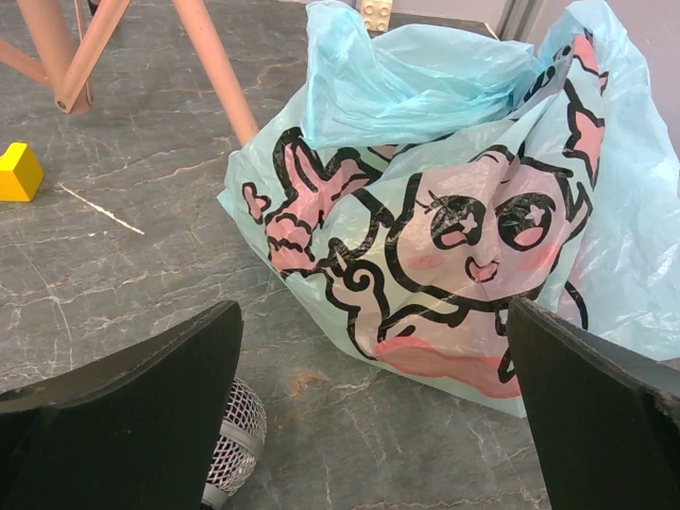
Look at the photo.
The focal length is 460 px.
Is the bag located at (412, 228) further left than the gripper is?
No.
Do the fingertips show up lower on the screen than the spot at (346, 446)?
No.
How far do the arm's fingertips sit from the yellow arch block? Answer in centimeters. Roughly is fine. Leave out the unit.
24
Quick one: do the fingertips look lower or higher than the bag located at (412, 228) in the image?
Lower.
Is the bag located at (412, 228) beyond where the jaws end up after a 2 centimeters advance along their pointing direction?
Yes.
